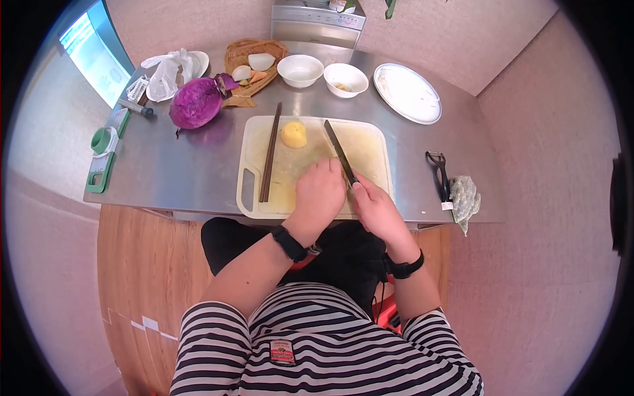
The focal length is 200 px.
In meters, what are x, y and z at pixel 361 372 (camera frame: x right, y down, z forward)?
(0.059, 0.227, 0.199)

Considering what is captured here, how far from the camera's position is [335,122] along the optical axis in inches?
18.21

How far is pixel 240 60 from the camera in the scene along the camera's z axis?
468 mm

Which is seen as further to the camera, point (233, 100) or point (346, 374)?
point (233, 100)

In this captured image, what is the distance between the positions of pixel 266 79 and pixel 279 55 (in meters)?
0.121

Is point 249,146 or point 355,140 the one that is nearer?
point 249,146

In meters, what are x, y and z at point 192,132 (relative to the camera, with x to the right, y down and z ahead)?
(-0.313, -0.180, 0.417)

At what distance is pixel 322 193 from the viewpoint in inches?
14.01

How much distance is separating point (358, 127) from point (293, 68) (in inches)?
9.79

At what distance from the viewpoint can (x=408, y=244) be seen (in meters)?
0.320

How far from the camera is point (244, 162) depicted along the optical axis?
405 mm

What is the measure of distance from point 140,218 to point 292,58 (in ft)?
4.488

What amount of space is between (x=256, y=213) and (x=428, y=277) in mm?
358

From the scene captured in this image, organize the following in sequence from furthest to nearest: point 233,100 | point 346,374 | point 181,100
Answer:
point 233,100, point 181,100, point 346,374

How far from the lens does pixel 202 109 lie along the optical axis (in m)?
0.341

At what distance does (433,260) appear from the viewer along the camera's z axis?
1.205 metres

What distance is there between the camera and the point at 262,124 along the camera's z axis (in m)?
0.426

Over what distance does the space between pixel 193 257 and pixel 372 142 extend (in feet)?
3.744

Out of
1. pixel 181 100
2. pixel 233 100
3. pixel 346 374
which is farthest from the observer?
pixel 233 100

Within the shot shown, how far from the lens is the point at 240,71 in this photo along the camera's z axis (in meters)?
0.412

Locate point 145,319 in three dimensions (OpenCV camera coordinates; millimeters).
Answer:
(-1163, 786, 823)

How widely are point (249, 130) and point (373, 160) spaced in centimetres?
29.4
